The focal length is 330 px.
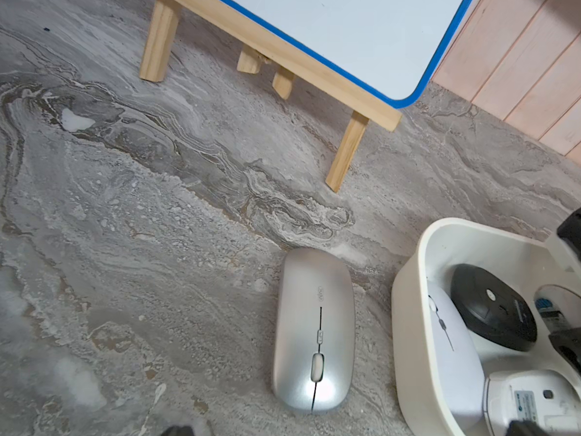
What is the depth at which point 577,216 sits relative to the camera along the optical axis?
0.184 metres

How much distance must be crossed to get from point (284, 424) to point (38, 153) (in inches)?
9.31

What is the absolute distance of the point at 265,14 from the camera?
10.11 inches

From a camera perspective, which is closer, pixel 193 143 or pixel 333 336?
pixel 333 336

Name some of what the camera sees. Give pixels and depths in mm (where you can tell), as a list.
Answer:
- silver mouse (316, 328): 213 mm
- storage box (408, 354)

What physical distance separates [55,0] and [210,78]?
0.135 metres

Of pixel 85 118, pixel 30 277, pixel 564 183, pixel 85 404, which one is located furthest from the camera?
pixel 564 183

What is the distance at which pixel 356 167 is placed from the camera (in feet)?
1.097

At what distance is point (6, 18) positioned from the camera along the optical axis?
31.8 centimetres

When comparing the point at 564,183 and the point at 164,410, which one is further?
the point at 564,183

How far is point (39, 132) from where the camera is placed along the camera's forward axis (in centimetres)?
27.0

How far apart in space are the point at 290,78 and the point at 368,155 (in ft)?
0.380

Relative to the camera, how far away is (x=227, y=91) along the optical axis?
13.38 inches

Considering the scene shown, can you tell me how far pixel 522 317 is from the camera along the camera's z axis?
0.246 meters

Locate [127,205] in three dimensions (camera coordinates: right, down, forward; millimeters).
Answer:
(-109, -7, 256)

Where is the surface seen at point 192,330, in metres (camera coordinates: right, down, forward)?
(-0.060, 0.068, 0.221)

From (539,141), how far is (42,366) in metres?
0.649

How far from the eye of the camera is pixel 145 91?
0.314 m
